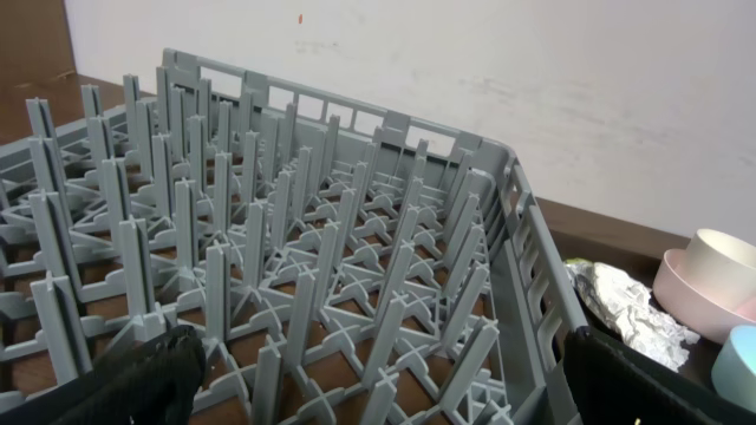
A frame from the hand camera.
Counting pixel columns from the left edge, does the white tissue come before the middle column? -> no
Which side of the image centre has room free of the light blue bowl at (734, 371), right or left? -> left
